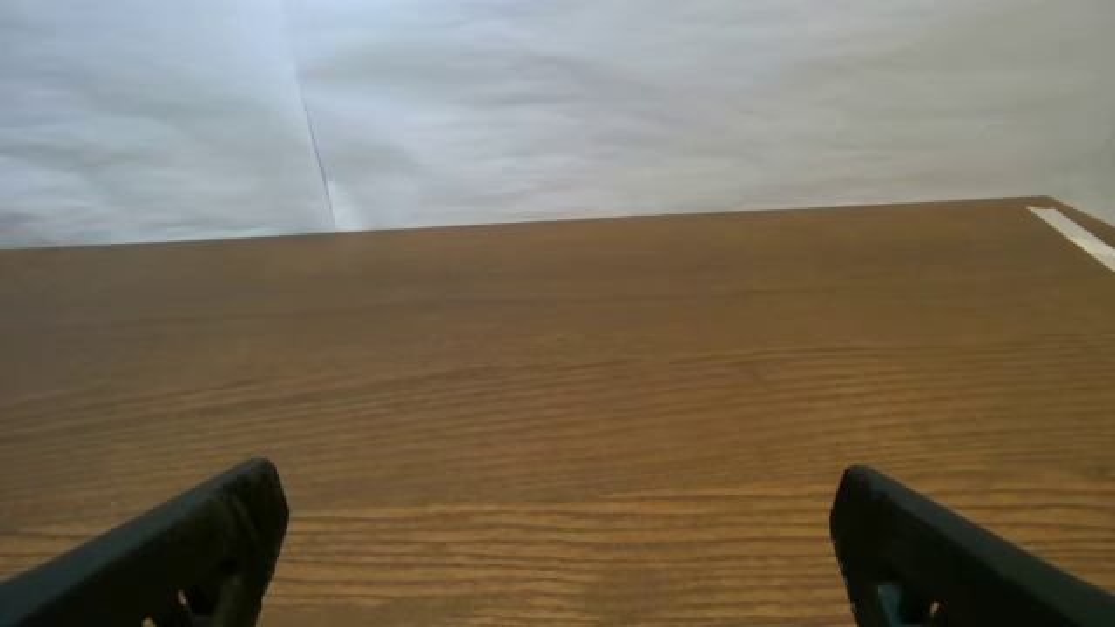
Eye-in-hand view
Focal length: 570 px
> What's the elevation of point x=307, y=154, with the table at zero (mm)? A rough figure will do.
90
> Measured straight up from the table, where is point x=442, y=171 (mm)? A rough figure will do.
63
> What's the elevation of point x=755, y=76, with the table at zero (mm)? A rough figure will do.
144
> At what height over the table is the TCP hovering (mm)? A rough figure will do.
172
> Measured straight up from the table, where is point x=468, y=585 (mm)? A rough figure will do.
0
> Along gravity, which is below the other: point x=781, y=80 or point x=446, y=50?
point x=781, y=80
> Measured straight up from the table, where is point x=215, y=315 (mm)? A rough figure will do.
0
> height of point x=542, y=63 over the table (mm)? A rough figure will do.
166
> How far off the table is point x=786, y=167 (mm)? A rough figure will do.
48
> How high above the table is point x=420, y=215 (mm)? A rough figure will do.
15
